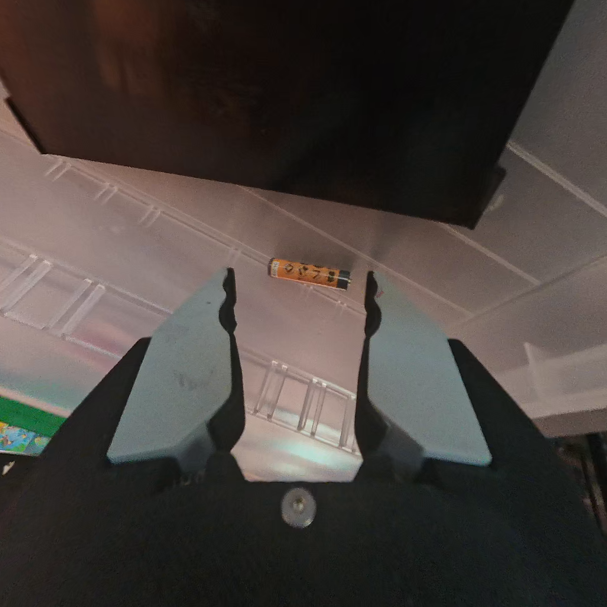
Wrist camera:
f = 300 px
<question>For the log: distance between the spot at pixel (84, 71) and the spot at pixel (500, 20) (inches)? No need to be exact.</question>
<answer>5 inches.</answer>
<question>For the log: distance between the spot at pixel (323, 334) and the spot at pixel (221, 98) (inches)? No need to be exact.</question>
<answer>5 inches.</answer>
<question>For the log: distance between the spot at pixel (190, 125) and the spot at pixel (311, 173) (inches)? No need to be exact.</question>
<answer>2 inches.</answer>
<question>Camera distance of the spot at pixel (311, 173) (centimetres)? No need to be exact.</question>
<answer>11 centimetres.</answer>
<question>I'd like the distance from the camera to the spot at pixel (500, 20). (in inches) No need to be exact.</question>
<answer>3 inches.</answer>
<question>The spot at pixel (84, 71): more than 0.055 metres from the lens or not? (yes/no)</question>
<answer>Yes.</answer>
